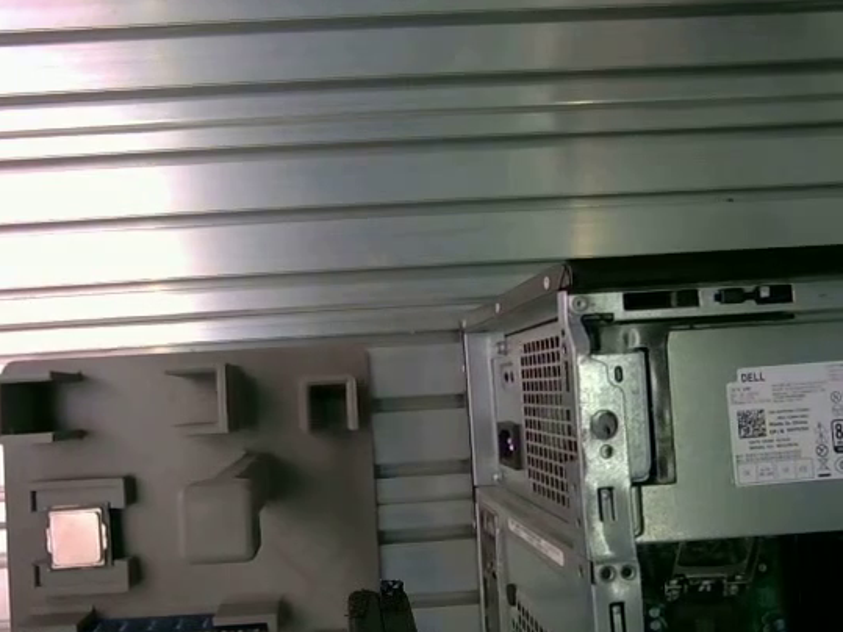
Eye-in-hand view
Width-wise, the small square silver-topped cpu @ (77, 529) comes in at 1.3 inches.
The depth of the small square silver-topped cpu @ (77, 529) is 13.9 inches.
